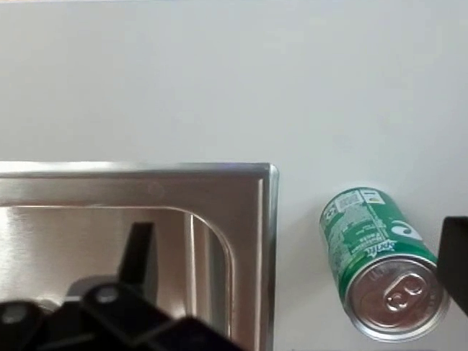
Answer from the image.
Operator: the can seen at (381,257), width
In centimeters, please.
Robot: Around 5.2 cm, I'd say.
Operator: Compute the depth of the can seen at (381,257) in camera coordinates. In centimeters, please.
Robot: It's 27.6 cm away.
